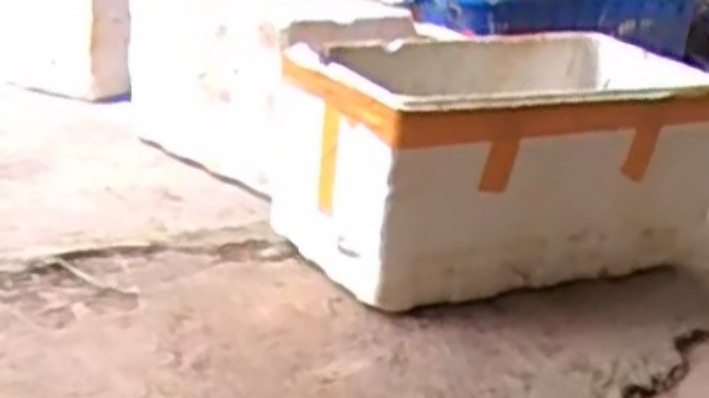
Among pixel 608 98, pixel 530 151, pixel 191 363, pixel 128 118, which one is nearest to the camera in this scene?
pixel 191 363

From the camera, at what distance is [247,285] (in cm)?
178.8

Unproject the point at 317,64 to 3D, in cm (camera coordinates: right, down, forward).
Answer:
(-6.2, -22.1, 178.4)

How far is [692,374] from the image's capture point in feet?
5.55

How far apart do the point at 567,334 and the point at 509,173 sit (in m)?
0.29

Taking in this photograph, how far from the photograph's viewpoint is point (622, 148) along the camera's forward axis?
1775 millimetres

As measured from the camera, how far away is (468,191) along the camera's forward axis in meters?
1.64

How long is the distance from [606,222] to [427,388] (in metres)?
0.49

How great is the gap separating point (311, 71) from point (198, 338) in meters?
0.47

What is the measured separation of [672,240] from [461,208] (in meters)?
0.52

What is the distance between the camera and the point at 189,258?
1909 mm

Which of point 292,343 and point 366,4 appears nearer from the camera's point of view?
point 292,343

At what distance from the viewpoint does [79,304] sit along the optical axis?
1.68m

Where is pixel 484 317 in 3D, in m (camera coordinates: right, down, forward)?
(0.207, 0.189, 1.717)

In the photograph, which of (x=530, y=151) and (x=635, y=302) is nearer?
(x=530, y=151)

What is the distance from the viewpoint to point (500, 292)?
5.751 feet

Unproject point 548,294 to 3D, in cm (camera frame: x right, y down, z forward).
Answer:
(32.5, 16.0, 180.8)

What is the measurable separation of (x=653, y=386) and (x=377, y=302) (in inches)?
17.32

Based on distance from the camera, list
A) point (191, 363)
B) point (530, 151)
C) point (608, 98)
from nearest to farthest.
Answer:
1. point (191, 363)
2. point (530, 151)
3. point (608, 98)

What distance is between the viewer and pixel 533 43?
2.02 metres

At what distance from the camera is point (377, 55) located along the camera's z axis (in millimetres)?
1923

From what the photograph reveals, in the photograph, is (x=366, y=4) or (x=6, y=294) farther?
(x=366, y=4)

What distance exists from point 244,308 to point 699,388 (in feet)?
2.35
